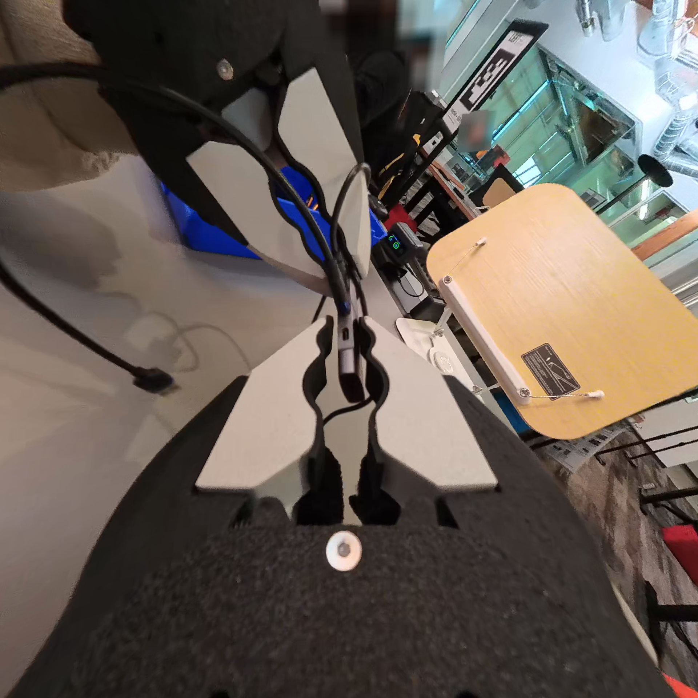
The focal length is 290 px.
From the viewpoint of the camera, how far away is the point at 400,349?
0.353 feet

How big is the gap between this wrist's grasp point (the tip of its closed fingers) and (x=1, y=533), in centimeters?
21.3

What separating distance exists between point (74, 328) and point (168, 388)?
7.6cm

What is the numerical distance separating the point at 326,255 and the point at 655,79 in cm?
582.5

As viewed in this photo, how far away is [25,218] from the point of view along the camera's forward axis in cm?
24.6

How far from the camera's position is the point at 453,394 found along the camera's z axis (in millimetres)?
87

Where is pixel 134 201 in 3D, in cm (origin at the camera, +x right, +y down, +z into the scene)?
(-24.0, -16.6, 32.9)

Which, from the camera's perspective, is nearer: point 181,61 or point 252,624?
point 252,624

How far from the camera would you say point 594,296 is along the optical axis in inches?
15.69

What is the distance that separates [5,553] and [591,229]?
647 mm

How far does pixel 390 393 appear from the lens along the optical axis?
0.288ft

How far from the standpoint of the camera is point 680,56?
3223mm

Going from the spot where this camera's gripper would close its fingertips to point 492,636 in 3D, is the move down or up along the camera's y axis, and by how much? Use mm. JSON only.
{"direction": "down", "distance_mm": 55}

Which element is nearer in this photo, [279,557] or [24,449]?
[279,557]

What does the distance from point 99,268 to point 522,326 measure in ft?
1.629

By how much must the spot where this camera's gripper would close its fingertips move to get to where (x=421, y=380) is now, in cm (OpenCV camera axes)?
(2.4, 2.5, -5.9)

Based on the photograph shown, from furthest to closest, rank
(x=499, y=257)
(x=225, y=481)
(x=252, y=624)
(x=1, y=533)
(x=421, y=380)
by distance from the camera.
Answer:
(x=499, y=257), (x=1, y=533), (x=421, y=380), (x=225, y=481), (x=252, y=624)

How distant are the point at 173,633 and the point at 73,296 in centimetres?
29.1

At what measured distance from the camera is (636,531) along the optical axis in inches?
104.59

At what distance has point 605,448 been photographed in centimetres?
350.4

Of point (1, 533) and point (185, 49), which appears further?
point (1, 533)

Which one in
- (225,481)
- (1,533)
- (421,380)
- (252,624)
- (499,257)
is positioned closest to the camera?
(252,624)

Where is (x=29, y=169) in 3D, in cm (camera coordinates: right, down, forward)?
(-18.8, -10.5, 17.2)

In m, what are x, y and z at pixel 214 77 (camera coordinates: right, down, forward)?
(-0.051, -0.103, 0.111)

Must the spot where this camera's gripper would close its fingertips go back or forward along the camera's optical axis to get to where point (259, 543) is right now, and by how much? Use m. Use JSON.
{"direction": "back", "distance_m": 0.102}

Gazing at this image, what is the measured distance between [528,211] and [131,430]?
1.841ft

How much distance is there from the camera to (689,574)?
2.832 metres
